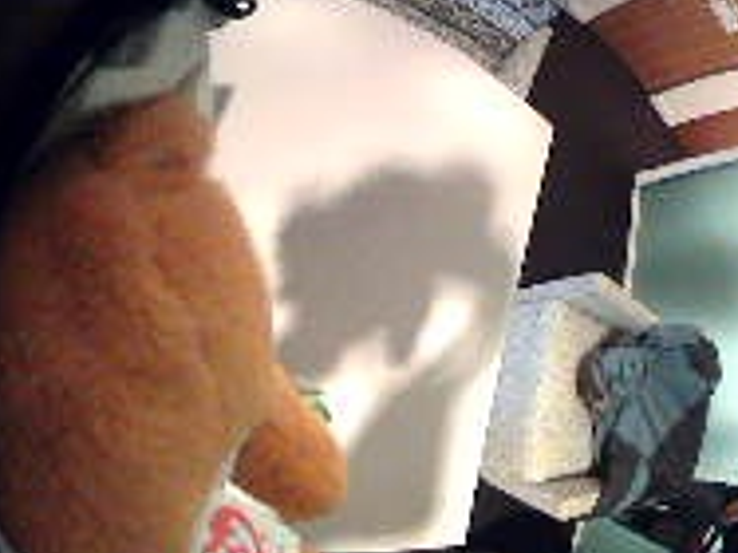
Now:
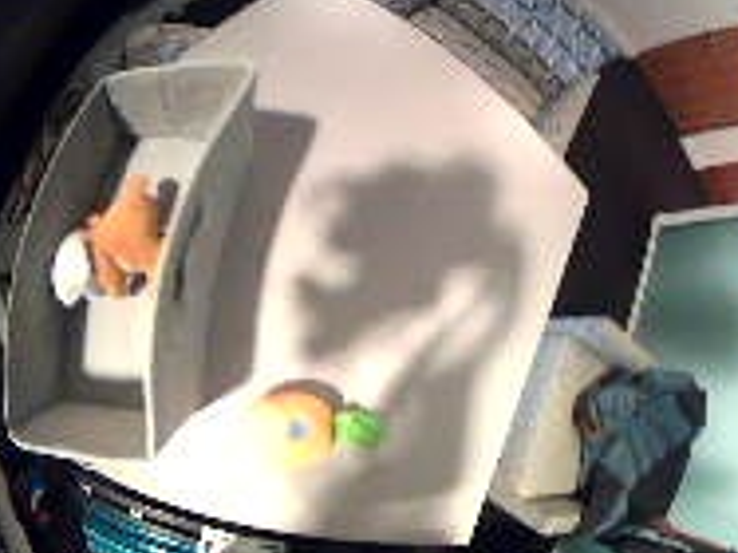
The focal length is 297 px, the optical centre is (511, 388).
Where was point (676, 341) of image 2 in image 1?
[674, 298]
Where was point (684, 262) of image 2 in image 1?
[672, 217]
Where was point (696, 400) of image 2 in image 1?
[706, 353]
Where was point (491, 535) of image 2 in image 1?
[501, 527]
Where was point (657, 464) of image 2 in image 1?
[674, 426]
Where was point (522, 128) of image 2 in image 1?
[465, 64]
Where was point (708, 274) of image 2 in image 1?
[697, 225]
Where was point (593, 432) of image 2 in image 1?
[601, 401]
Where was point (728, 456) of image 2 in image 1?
out of view
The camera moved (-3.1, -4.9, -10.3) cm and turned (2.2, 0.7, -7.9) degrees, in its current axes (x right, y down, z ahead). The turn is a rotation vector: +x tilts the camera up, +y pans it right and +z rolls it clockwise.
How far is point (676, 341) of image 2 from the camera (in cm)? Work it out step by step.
Match in image 1: (674, 298)
Lens distortion: too large to triangulate
Estimated depth ≈ 201.9 cm
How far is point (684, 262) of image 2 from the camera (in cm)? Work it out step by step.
Match in image 1: (672, 217)
Lens distortion: too large to triangulate
Estimated depth ≈ 214.5 cm
